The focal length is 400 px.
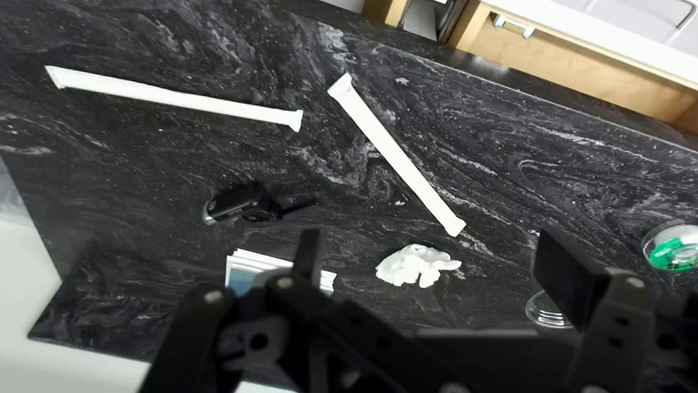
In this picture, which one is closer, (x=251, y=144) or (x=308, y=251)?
(x=308, y=251)

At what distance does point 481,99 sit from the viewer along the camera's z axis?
360 millimetres

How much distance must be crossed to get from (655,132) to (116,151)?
56.0cm

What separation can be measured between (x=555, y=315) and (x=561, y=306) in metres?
0.555

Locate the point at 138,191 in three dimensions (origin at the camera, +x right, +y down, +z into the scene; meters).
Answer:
(-0.269, -0.008, 0.504)

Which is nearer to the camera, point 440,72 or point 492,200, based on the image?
point 440,72

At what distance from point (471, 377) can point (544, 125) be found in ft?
1.150

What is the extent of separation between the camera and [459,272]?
1.852ft

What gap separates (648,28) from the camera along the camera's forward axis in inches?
14.60

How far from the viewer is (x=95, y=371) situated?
66.1 cm

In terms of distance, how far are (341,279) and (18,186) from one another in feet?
1.474

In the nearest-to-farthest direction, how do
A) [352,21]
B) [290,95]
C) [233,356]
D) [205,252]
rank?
[233,356] → [352,21] → [290,95] → [205,252]

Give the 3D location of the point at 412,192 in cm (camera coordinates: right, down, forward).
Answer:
(6.9, -0.6, 45.6)

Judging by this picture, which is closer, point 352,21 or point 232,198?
point 352,21

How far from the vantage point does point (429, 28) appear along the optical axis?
374mm

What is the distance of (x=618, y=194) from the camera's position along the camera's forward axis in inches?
16.82

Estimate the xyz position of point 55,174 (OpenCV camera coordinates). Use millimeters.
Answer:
(-367, -28, 497)

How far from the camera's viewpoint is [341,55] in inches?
13.49

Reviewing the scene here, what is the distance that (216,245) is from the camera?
22.82 inches

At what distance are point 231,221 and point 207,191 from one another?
57 mm

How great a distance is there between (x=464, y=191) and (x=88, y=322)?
25.98 inches

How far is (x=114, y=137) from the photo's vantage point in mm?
441

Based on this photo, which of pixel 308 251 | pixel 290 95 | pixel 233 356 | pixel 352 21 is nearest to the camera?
pixel 233 356
